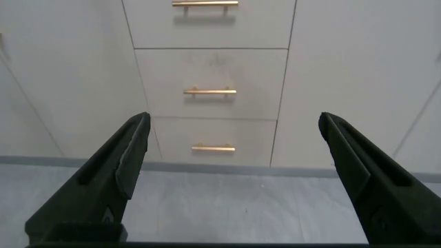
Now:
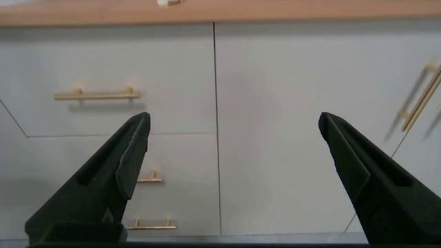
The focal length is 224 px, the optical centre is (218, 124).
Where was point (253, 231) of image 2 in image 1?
[297, 165]
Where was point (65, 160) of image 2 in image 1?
[160, 71]
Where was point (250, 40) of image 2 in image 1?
out of view
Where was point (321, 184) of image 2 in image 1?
[367, 111]
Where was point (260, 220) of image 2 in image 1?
[306, 151]
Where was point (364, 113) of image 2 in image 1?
[416, 31]
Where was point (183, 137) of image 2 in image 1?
[262, 50]
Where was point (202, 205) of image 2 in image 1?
[261, 128]
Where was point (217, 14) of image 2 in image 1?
out of view
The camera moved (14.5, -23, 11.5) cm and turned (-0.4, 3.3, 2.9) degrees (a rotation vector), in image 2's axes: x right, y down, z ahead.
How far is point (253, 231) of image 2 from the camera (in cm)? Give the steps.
In image 1: (297, 165)
Lens distortion: small
Corrected for the turn = (297, 165) rotated by (0.4, -3.3, -2.9) degrees = (285, 159)
Disparity in y = 159 - 231 = -72 px
Pixels from centre = 159 - 124 = 35 px
Depth = (focal length * move down - pixels from centre * move ahead) / disparity = (224 * (-23) - 35 * 11.5) / (-72) = (-5152 - 402.5) / (-72) = -5554.5 / (-72) = 77.1 cm
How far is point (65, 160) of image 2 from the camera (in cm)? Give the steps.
In image 1: (160, 71)
Lens distortion: small
Corrected for the turn = (160, 71) rotated by (0.4, -3.3, -2.9) degrees = (143, 72)
Disparity in y = 72 - 160 = -88 px
Pixels from centre = 72 - 124 = -52 px
Depth = (focal length * move down - pixels from centre * move ahead) / disparity = (224 * (-23) - (-52) * 11.5) / (-88) = (-5152 - (-598)) / (-88) = -4554 / (-88) = 51.8 cm
